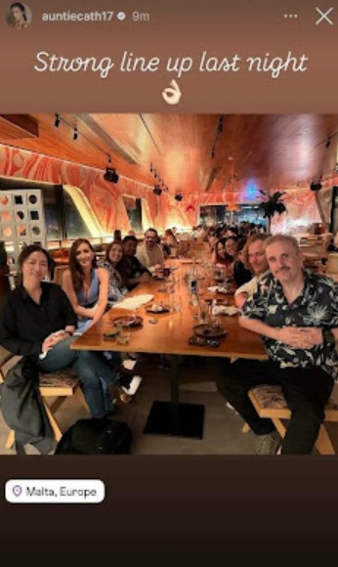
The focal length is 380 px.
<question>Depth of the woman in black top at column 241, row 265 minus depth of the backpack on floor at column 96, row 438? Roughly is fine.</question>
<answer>1.9 m.</answer>
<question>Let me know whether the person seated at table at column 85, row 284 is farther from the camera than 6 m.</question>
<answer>No.</answer>
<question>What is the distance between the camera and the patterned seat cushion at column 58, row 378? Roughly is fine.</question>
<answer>2.4 m.</answer>
